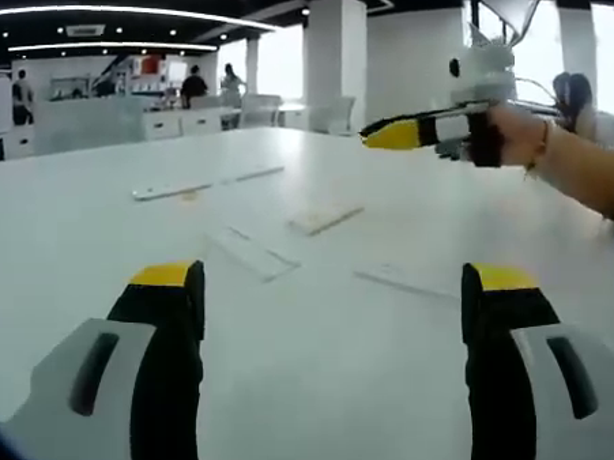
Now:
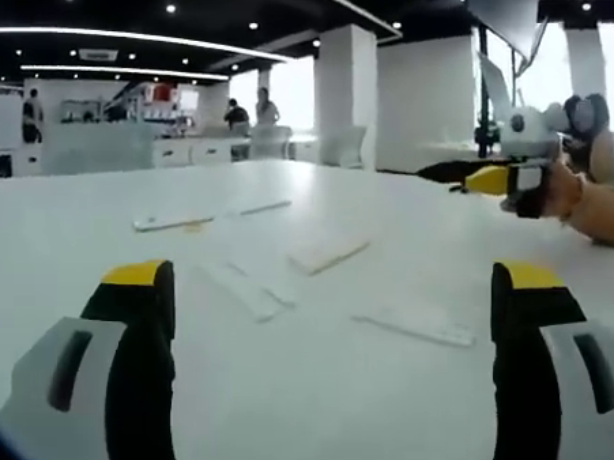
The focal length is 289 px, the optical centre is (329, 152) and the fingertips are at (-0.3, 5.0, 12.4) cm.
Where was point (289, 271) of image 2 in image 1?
[289, 233]
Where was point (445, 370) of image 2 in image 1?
[441, 327]
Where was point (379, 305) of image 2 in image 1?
[378, 263]
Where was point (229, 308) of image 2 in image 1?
[232, 270]
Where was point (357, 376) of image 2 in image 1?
[358, 332]
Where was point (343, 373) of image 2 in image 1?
[345, 329]
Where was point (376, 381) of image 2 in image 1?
[376, 337]
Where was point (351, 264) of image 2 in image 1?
[349, 225]
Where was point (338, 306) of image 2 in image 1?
[339, 265]
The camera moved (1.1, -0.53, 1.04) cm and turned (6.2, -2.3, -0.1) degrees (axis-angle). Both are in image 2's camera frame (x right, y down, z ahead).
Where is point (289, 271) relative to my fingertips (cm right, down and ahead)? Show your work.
Match in image 1: (289, 233)
Lens distortion: too large to triangulate
Depth by eye ≈ 30.1 cm
Right of the camera ≈ -4.5 cm
Down from the camera ≈ 13.3 cm
From the fingertips = (right, down, depth) - fingertips = (-4.5, 13.3, 30.1) - (-0.3, 5.0, 12.4) = (-4.2, 8.3, 17.7) cm
Between the fingers? no
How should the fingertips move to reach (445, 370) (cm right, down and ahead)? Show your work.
Match in image 1: (441, 327)
Lens distortion: too large to triangulate
Depth by eye ≈ 13.7 cm
Right of the camera ≈ 7.6 cm
Down from the camera ≈ 14.3 cm
From the fingertips = (right, down, depth) - fingertips = (7.6, 14.3, 13.7) - (-0.3, 5.0, 12.4) = (7.9, 9.3, 1.3) cm
Between the fingers? no
